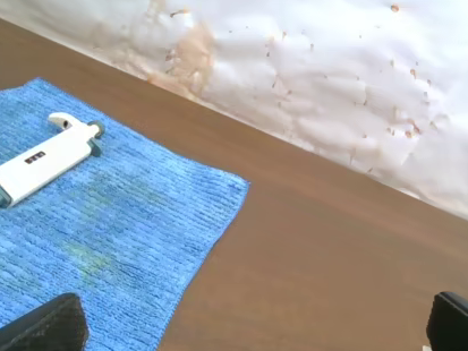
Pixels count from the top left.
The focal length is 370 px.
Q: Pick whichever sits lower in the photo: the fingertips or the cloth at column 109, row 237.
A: In the photo, the fingertips appear lower than the cloth at column 109, row 237.
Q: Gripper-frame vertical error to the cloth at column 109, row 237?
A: Shift 10.6 cm down.
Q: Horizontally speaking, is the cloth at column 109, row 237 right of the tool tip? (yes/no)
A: no
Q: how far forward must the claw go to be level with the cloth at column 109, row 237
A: Something like 17.6 cm.
